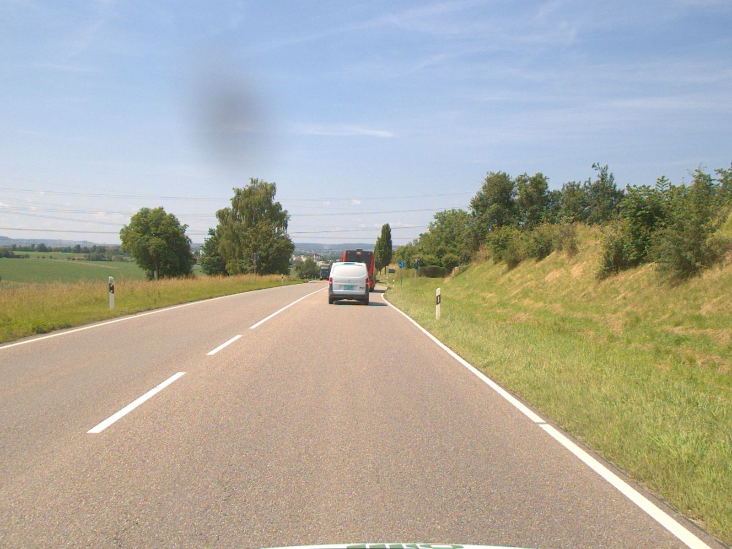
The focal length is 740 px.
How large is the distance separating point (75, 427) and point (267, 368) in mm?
4312

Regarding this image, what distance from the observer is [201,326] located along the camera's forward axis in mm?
18714

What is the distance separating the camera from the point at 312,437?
6746 mm

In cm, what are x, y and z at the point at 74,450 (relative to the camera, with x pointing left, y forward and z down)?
(239, 608, 138)

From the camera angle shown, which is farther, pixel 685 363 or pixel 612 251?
pixel 612 251

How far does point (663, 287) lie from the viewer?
64.8 feet

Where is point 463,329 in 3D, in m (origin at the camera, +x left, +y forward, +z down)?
(-2.31, 17.55, 1.23)

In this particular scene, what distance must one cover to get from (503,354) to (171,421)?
6222 millimetres

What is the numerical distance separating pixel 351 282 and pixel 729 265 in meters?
17.6

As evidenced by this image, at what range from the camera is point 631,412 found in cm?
705

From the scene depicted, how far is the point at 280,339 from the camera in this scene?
15.9m

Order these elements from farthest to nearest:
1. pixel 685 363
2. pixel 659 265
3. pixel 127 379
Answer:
pixel 659 265
pixel 685 363
pixel 127 379

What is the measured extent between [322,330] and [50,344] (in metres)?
6.94

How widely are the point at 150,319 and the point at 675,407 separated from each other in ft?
53.0

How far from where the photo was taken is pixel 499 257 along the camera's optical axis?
4759 centimetres

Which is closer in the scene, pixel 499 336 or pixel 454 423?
pixel 454 423

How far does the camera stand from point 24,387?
30.4 feet

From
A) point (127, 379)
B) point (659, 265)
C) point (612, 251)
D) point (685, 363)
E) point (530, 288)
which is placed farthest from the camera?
point (530, 288)

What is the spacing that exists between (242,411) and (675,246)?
14.9m

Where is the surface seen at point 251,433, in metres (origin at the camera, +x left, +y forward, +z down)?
(1.06, 6.87, 1.41)

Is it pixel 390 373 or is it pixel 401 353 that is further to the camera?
pixel 401 353

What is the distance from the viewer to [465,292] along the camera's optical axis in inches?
1634

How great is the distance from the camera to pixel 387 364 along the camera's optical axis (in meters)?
12.0
